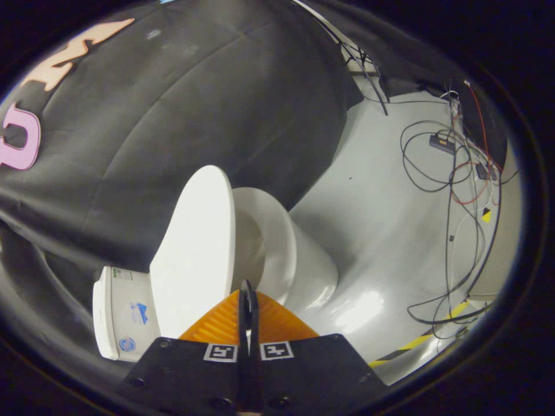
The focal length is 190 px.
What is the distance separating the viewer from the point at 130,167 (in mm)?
410

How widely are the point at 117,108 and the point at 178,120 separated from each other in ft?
0.639

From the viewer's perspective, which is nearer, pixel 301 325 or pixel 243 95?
pixel 301 325

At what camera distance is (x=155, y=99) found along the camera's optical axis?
31.3 centimetres

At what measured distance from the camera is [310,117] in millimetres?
534

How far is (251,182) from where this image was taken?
2.087ft

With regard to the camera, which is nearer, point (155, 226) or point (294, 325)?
point (294, 325)

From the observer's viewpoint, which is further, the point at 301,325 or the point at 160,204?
the point at 160,204

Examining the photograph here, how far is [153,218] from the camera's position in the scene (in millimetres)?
559

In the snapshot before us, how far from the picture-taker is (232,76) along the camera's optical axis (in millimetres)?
356

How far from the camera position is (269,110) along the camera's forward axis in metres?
0.471

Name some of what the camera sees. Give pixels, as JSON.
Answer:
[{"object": "white ceramic bowl", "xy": [274, 242]}]

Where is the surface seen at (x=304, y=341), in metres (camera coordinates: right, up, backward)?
(0.015, -0.069, -0.062)

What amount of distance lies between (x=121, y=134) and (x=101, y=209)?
33.0 centimetres

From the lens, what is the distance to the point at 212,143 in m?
0.480

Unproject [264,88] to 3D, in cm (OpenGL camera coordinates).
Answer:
(-2.1, 38.2, -41.4)

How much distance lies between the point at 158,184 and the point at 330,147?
2.041ft

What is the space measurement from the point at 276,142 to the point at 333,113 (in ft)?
0.819
